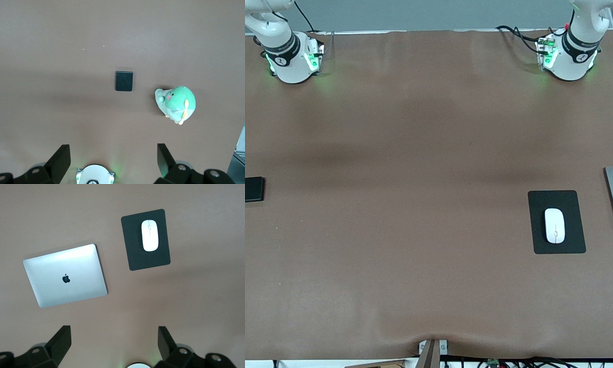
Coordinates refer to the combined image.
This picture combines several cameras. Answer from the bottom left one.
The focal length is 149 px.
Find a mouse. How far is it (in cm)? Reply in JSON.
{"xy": [149, 235], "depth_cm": 54.3}
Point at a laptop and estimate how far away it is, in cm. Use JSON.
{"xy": [65, 275], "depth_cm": 60.1}
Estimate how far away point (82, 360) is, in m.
0.71
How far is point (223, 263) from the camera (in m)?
0.58
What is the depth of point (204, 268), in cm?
59.1
